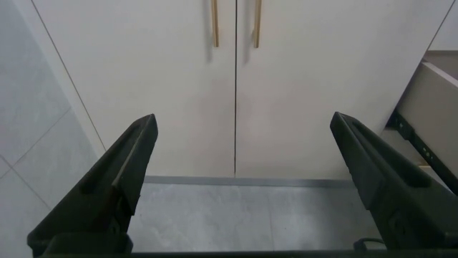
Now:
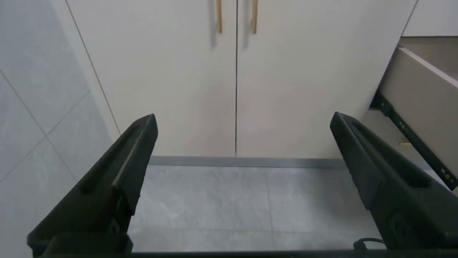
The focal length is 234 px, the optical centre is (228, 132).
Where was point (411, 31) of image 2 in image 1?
[439, 45]
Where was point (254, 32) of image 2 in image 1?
[256, 46]
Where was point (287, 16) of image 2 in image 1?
[295, 28]
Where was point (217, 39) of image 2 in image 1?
[213, 52]
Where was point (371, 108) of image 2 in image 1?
[387, 127]
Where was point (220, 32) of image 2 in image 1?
[216, 46]
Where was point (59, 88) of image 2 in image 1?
[30, 110]
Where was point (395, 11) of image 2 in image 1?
[421, 22]
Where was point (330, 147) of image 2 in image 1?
[338, 166]
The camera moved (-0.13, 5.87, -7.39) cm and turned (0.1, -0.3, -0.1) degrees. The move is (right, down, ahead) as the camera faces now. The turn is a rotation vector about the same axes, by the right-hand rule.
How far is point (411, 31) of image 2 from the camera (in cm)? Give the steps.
Same point in image 1: (439, 45)
Lens distortion: small
With the camera's turn undone = (439, 45) rotated by (-0.1, 0.3, 0.1) degrees = (441, 45)
Disparity in x = 441 − 411 = 30 px
Pixels from centre = 441 − 228 = 213 px
Depth = (focal length × move right − pixels from centre × move ahead) / disparity = (234 × (-0.13) − 213 × (-7.39)) / 30 = (-30.42 − (-1574.07)) / 30 = 1543.65 / 30 = 51.5 cm
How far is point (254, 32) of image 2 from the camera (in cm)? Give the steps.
Same point in image 1: (256, 46)
Lens distortion: small
With the camera's turn undone = (256, 46) rotated by (-0.1, 0.3, 0.1) degrees = (257, 46)
Disparity in y = 46 − 32 = 14 px
Pixels from centre = 46 − 132 = -86 px
Depth = (focal length × move down − pixels from centre × move ahead) / disparity = (234 × 5.87 − (-86) × (-7.39)) / 14 = (1373.58 − 635.54) / 14 = 738.04 / 14 = 52.7 cm
